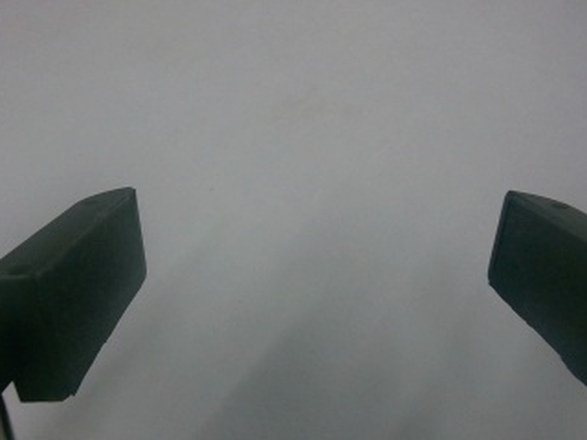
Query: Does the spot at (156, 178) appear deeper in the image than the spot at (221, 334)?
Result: Yes
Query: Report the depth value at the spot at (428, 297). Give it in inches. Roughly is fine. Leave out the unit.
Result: 5
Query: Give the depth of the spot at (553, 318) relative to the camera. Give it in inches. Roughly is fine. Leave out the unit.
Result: 3
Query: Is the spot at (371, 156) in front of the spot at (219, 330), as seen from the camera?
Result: No
